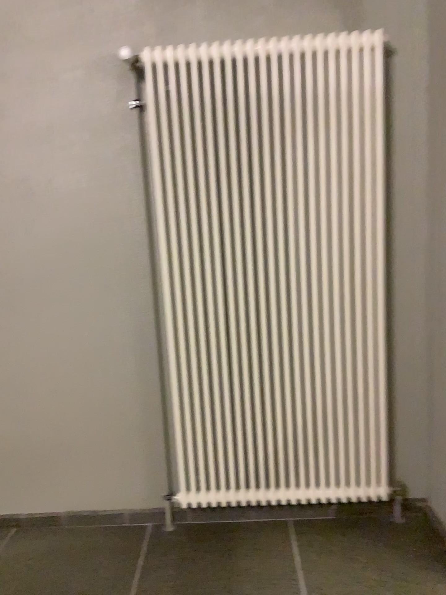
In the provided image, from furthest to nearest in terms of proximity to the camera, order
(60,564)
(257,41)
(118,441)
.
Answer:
(118,441), (60,564), (257,41)

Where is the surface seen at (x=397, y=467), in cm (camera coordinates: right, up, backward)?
(85, -85, -238)

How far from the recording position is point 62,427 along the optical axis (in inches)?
93.0

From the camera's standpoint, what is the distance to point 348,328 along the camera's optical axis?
7.06 feet

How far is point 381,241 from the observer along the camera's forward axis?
2066mm

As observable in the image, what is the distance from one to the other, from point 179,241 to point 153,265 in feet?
0.67

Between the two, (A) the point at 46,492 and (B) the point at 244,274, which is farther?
(A) the point at 46,492

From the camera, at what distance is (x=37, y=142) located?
216 cm

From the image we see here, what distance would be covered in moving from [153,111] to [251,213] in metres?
0.57

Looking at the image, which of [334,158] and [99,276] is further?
[99,276]

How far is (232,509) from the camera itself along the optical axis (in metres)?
2.39

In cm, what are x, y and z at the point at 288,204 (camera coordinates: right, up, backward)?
(28, 36, -206)

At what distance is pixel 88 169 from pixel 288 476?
5.38 ft

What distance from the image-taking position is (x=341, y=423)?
221 centimetres

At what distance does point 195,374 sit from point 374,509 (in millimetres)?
1082

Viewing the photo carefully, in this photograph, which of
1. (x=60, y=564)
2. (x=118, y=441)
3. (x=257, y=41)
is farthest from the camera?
(x=118, y=441)

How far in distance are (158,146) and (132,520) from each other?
1740 mm

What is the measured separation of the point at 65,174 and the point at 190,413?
47.6 inches

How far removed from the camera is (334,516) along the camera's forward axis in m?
2.32

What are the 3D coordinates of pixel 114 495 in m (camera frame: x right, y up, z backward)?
(-0.53, -1.00, -2.41)

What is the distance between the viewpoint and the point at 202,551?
2148 mm

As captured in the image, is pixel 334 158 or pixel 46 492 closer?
pixel 334 158

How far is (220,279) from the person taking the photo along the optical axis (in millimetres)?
2119
